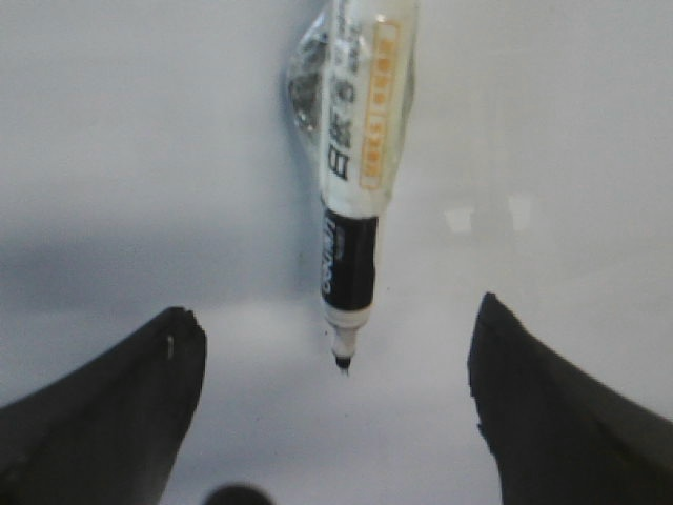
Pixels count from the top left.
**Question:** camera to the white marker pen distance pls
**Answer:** Approximately 4.0 inches

